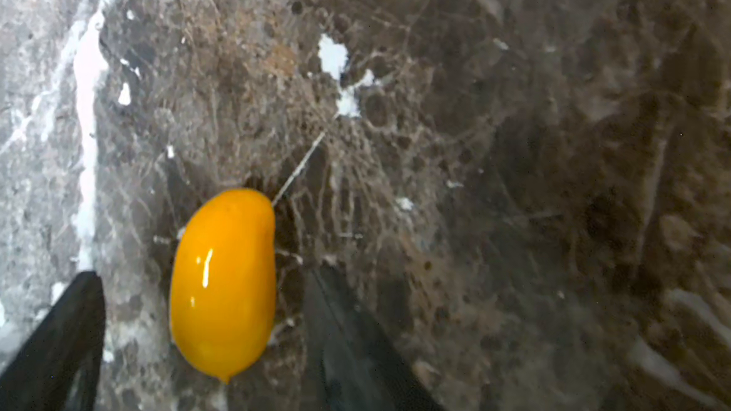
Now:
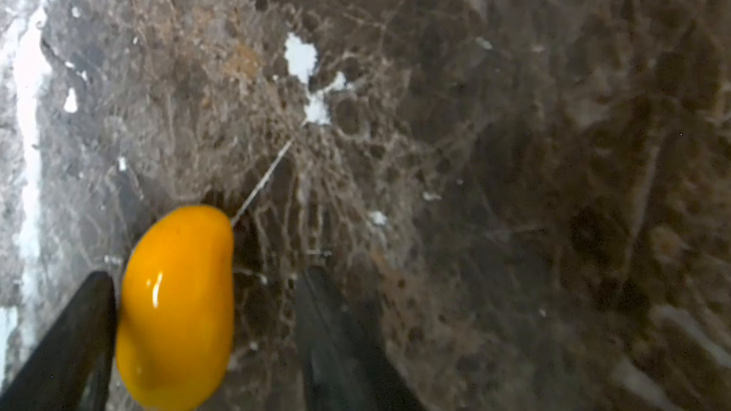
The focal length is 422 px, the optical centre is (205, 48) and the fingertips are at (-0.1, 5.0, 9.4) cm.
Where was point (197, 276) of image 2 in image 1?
[243, 253]
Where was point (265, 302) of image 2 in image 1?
[301, 281]
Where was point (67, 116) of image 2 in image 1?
[121, 108]
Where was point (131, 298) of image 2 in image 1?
[183, 273]
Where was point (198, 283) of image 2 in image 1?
[244, 259]
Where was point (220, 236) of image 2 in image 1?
[263, 217]
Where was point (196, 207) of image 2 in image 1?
[240, 190]
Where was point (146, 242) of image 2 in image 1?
[197, 221]
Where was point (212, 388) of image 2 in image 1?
[254, 359]
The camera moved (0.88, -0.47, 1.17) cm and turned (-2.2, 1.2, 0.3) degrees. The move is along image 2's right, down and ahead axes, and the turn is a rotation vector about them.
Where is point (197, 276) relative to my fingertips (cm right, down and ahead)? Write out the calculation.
Same point in image 1: (243, 253)
Lens distortion: small
Corrected for the turn = (243, 253) rotated by (2.2, -1.2, -0.3) degrees = (235, 233)
Parallax in y = 233 − 276 = -43 px
Pixels from centre = 233 − 48 = 185 px
Depth = (focal length × move down − pixels from centre × move ahead) ÷ parallax = (422 × (-0.47) − 185 × 1.17) ÷ (-43) = (-198.34 − 216.45) ÷ (-43) = -414.79 ÷ (-43) = 9.6 cm
Right of the camera ≈ -0.2 cm
Down from the camera ≈ 4.9 cm
From the fingertips = (right, down, depth) − fingertips = (-0.2, 4.9, 9.6) − (-0.1, 5.0, 9.4) = (-0.1, -0.1, 0.2) cm
If I closed now, would that point be between the fingertips? yes
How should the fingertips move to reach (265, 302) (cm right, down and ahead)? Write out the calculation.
Same point in image 1: (301, 281)
Lens distortion: small
Corrected for the turn = (301, 281) rotated by (2.2, -1.2, -0.3) degrees = (291, 259)
Parallax in y = 259 − 302 = -43 px
Pixels from centre = 259 − 48 = 211 px
Depth = (focal length × move down − pixels from centre × move ahead) ÷ parallax = (422 × (-0.47) − 211 × 1.17) ÷ (-43) = (-198.34 − 246.87) ÷ (-43) = -445.21 ÷ (-43) = 10.4 cm
Right of the camera ≈ 1.4 cm
Down from the camera ≈ 5.9 cm
From the fingertips = (right, down, depth) − fingertips = (1.4, 5.9, 10.4) − (-0.1, 5.0, 9.4) = (1.5, 0.9, 1.0) cm
If I closed now, would that point be between the fingertips? maybe
